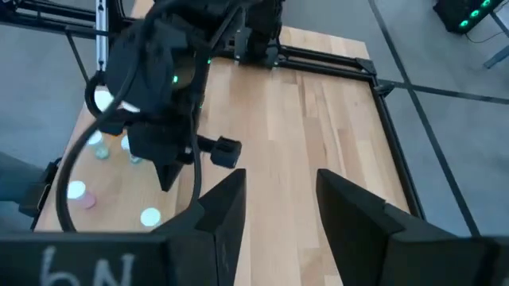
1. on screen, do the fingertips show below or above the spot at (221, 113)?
below
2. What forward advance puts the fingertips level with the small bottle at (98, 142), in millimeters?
283 millimeters
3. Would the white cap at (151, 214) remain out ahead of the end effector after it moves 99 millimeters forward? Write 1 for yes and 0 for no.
1
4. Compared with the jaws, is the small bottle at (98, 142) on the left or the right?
left
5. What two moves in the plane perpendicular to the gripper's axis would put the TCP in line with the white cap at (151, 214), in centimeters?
16.0 centimeters to the left / 17.1 centimeters down
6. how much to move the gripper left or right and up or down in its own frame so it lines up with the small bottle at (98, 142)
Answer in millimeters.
262 millimeters to the left / 89 millimeters down
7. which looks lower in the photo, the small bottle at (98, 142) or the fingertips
the fingertips
